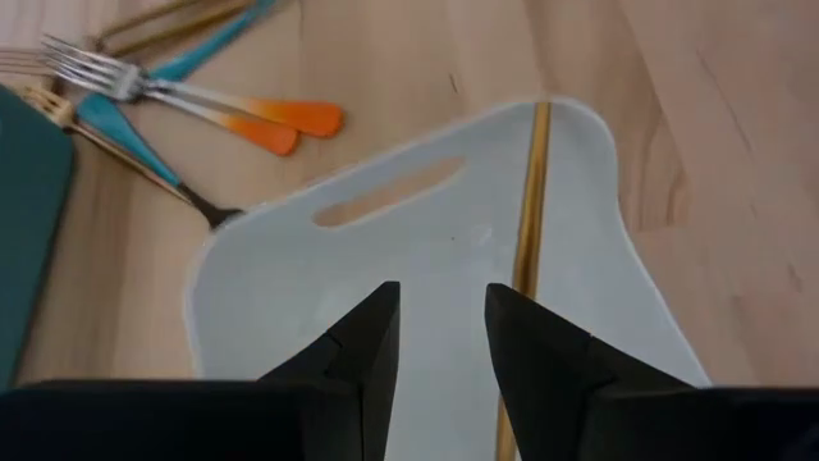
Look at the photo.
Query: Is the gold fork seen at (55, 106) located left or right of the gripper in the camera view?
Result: left
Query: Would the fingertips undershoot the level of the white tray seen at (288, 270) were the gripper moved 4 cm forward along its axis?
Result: yes
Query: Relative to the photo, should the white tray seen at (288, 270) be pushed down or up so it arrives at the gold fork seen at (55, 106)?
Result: up
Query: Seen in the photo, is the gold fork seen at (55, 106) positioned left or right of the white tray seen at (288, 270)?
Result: left
